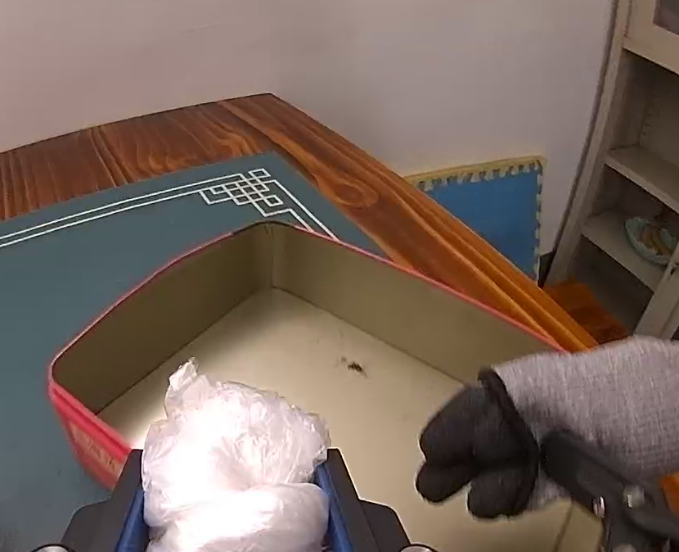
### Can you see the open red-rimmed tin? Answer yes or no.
Yes.

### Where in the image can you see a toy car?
Not in the image.

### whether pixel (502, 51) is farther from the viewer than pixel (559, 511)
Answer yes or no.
Yes.

